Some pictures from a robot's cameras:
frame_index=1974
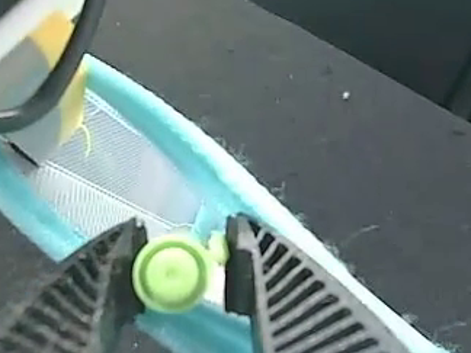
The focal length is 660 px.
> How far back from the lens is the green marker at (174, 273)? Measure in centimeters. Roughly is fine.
12cm
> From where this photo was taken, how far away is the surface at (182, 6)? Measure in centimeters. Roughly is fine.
49cm
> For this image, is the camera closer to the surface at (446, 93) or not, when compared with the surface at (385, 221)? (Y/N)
N
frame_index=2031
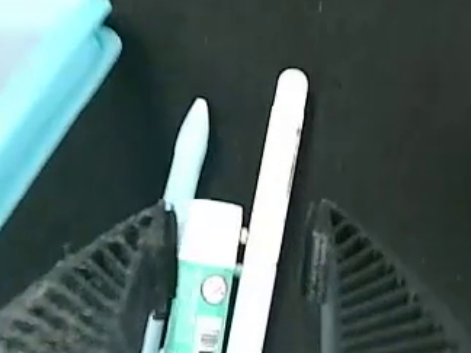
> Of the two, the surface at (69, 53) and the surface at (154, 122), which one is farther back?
The surface at (154, 122)
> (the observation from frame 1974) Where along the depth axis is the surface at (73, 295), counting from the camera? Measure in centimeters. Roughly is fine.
11cm
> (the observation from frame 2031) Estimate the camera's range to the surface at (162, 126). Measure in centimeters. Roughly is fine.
25cm
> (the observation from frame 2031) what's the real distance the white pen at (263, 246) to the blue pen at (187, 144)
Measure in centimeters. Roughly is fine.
4cm
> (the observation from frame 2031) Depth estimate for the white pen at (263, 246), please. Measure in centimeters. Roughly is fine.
23cm
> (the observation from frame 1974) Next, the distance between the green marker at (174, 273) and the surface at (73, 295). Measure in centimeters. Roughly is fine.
2cm
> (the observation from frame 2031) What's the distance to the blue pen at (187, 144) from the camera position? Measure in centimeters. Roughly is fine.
23cm
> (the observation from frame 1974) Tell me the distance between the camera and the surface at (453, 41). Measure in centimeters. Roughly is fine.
69cm
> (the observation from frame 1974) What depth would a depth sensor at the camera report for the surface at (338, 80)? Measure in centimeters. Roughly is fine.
45cm
